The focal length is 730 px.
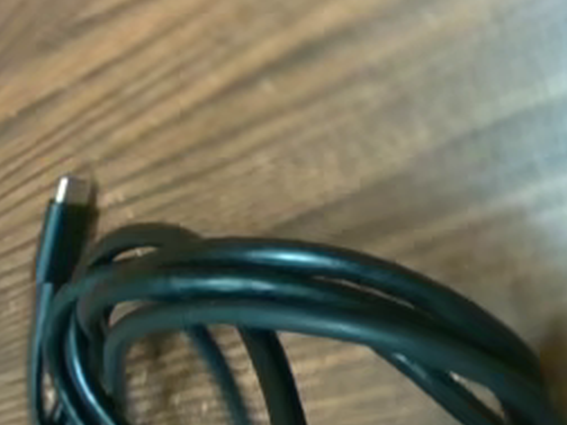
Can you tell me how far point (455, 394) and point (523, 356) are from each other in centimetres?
1.5

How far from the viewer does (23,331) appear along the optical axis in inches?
8.89

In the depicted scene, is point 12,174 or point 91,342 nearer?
point 91,342

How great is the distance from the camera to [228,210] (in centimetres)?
17.9

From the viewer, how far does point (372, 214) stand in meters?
0.157

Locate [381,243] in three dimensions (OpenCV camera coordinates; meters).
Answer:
(0.021, 0.007, 0.157)

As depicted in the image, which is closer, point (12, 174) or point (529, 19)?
point (529, 19)

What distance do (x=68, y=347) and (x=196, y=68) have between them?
0.243 feet

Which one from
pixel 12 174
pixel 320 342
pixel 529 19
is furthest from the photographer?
pixel 12 174

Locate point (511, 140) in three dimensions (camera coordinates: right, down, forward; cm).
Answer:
(4.4, -1.4, 14.0)

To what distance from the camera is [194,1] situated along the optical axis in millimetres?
180

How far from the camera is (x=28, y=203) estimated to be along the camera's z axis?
8.67 inches

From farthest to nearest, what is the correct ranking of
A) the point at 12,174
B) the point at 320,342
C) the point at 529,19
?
the point at 12,174 > the point at 320,342 > the point at 529,19

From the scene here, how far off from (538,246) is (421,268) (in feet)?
0.082

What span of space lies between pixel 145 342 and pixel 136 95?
0.065m

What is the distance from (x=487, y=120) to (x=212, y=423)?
0.103 m

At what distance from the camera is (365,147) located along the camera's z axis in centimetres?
15.7

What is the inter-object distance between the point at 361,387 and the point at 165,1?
105 millimetres

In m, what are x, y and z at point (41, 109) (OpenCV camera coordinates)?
(-0.068, -0.029, 0.213)

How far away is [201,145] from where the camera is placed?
0.597 ft

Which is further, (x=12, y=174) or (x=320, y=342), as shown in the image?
(x=12, y=174)

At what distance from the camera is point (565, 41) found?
0.133 meters

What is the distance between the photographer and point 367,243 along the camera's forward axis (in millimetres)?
158
